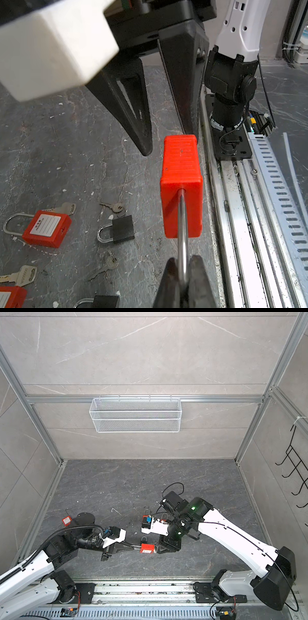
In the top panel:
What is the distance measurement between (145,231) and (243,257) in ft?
0.462

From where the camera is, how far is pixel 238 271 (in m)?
0.280

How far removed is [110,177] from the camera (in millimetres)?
394

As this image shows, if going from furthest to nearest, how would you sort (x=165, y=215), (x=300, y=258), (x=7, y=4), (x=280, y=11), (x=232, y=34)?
1. (x=280, y=11)
2. (x=232, y=34)
3. (x=300, y=258)
4. (x=165, y=215)
5. (x=7, y=4)

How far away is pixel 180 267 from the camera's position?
7.8cm

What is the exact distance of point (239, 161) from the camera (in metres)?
0.389

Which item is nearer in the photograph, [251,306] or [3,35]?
[3,35]

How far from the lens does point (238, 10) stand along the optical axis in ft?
0.987

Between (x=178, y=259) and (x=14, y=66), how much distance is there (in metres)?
0.079

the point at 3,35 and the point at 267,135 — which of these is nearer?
the point at 3,35

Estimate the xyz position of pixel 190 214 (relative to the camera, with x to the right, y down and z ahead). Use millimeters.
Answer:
(20, 29, 110)

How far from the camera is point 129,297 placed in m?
0.272

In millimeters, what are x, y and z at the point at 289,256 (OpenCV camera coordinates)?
(185, 131, 274)

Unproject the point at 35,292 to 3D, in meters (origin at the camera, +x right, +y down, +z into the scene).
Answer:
(-0.139, 0.156, 0.289)

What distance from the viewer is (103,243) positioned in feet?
1.047

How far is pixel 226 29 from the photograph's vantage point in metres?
0.322

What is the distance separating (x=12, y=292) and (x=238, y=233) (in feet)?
0.935

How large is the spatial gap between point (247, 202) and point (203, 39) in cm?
27.2

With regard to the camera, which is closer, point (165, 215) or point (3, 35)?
point (3, 35)

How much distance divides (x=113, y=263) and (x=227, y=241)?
15.8 cm

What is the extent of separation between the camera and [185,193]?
10.3 cm

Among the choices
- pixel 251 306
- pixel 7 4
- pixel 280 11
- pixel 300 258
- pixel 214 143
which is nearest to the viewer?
pixel 7 4

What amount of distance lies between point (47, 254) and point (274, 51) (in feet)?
2.472
